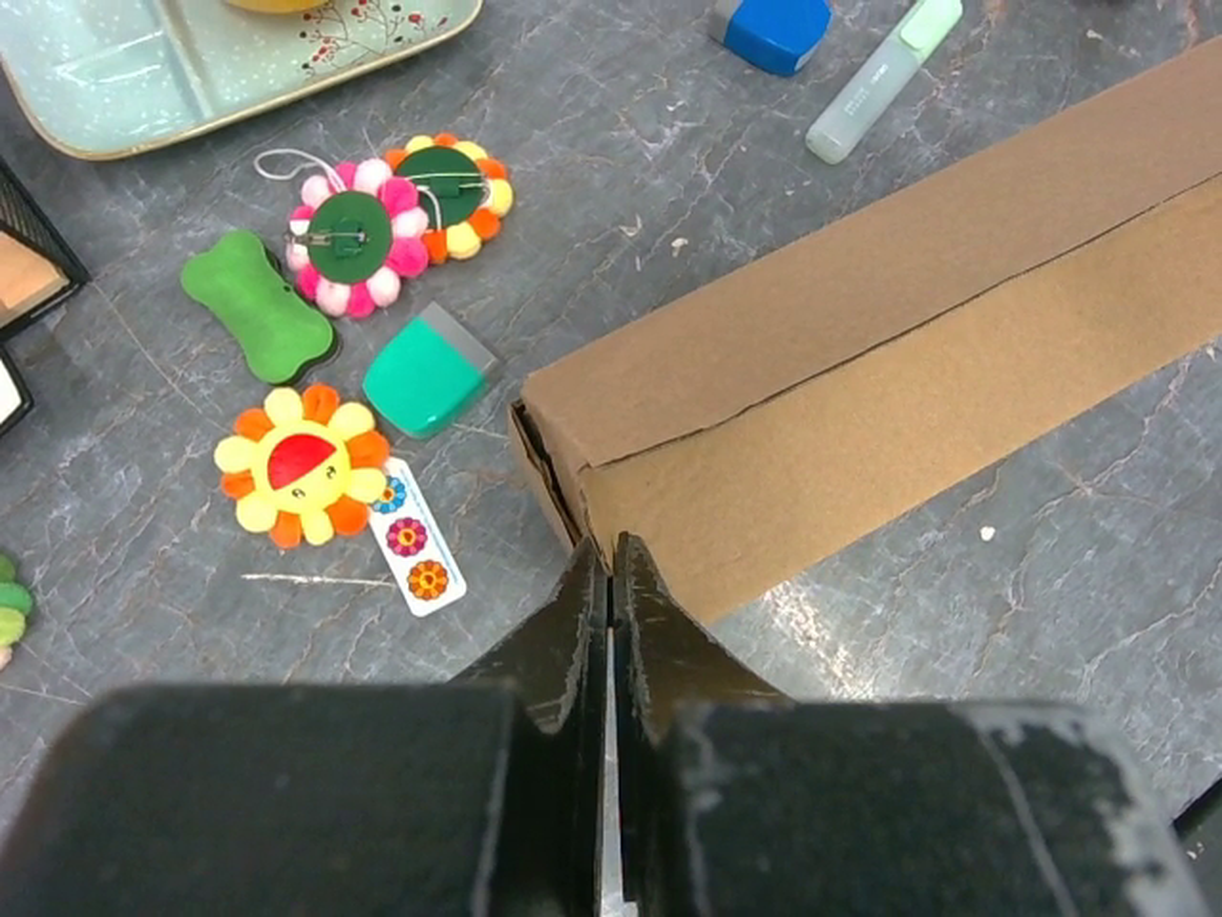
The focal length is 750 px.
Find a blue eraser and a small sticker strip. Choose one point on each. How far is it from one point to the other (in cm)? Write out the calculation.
Blue eraser: pixel (774, 37), depth ≈ 37.2 cm
Small sticker strip: pixel (422, 564), depth ≈ 33.2 cm
Difference in the image plane ≈ 30.6 cm
Depth difference = 37.2 − 33.2 = 4.0 cm
Straight-line distance = √(difference in the image plane² + depth difference²) = √(30.6² + 4.0²) = 30.9 cm
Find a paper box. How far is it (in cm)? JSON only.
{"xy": [760, 421], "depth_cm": 16.6}
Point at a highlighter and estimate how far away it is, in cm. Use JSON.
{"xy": [913, 39], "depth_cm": 38.0}
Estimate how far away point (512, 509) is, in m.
0.34
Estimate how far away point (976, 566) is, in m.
0.35
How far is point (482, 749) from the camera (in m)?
0.03
